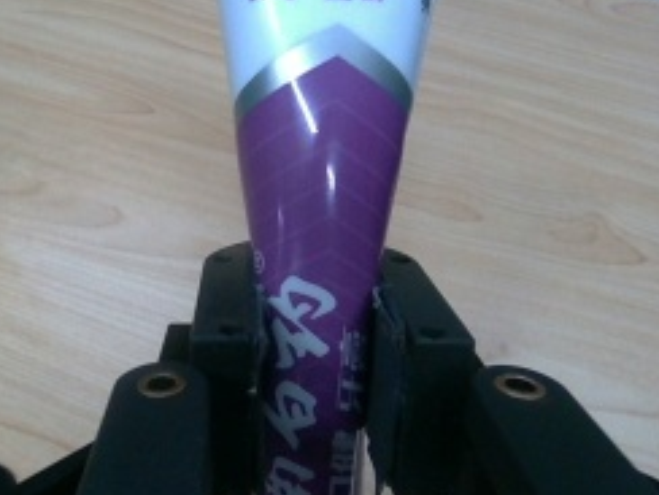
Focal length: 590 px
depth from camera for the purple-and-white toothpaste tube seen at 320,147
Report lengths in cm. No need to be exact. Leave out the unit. 8
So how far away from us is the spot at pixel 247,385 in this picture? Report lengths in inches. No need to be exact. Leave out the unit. 3
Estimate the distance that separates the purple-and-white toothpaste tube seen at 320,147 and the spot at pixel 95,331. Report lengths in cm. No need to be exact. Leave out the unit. 17
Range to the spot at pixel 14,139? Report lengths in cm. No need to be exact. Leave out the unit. 27
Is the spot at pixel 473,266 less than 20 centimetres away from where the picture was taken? No
